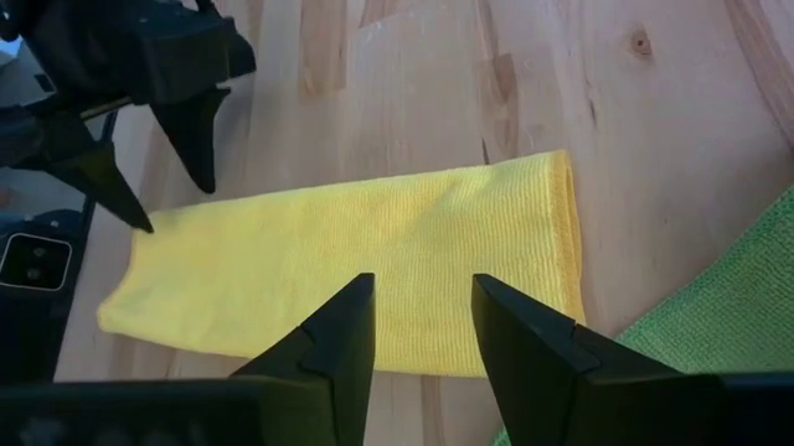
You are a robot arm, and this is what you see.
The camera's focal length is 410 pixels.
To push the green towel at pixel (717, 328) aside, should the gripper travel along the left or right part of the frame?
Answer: Right.
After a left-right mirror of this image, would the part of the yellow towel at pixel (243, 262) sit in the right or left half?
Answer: Right.
